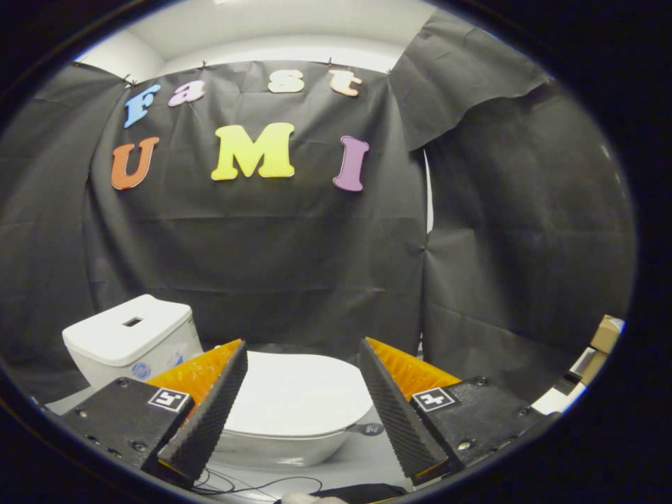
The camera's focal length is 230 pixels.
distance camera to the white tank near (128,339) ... 25.9cm
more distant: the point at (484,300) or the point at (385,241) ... the point at (385,241)
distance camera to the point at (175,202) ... 83.6cm
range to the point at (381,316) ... 110.2cm
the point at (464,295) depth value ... 80.1cm
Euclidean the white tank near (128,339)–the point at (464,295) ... 107.6cm
